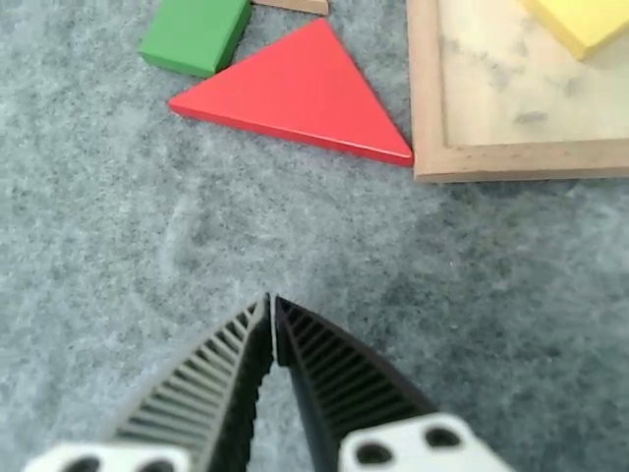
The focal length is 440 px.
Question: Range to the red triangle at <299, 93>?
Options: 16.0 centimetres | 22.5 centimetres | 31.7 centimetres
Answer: 16.0 centimetres

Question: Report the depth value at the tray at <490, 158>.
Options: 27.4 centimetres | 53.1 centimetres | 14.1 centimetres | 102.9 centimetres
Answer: 14.1 centimetres

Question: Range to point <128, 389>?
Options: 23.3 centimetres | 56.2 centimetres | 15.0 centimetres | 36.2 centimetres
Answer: 15.0 centimetres

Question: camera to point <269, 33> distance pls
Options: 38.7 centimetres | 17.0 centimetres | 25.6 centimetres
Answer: 17.0 centimetres

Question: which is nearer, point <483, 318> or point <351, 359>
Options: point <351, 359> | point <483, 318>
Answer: point <351, 359>

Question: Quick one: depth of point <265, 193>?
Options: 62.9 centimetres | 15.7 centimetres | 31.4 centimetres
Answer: 15.7 centimetres

